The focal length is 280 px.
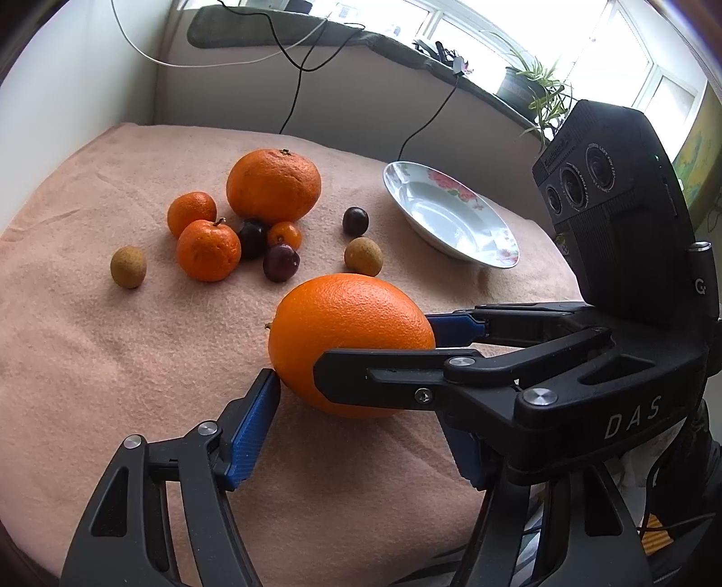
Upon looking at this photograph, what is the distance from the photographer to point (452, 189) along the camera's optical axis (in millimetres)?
337

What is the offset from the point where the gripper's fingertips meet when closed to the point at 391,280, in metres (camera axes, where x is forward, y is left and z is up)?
(0.086, -0.028, 0.050)

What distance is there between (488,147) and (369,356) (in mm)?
631

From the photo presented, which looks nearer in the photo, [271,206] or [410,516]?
[410,516]

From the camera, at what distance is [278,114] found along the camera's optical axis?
1.298 feet

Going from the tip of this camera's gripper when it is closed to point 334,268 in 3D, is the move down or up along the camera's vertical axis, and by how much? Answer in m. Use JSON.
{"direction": "up", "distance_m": 0.058}

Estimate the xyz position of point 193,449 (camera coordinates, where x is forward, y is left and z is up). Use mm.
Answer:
(62, 47, -43)

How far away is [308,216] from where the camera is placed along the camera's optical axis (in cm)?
22.9

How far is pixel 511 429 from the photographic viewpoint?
0.044 m

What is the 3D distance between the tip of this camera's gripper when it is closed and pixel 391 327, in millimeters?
40

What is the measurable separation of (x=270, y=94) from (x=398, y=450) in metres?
0.519

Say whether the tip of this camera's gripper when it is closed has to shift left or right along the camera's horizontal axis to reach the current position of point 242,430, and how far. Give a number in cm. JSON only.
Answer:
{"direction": "left", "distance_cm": 3.6}

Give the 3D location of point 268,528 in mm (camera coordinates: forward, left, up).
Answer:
(86, 38, -99)

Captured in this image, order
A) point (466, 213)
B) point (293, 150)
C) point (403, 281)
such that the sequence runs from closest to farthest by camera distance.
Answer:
point (403, 281), point (293, 150), point (466, 213)

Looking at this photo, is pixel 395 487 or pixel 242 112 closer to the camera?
pixel 395 487

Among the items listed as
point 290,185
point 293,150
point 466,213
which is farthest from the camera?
point 466,213

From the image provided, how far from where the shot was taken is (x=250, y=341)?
0.469 feet

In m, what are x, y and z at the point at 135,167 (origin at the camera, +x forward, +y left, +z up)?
(0.191, 0.224, 0.136)

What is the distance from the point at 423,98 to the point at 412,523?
58.7 centimetres

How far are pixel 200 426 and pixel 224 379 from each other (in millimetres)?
53

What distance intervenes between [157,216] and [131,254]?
67 millimetres

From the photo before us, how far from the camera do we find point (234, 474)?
0.062 metres

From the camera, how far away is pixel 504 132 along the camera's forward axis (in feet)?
1.567

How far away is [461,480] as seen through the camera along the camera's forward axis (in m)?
0.128

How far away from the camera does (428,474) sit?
126 mm

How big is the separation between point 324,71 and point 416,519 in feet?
1.831
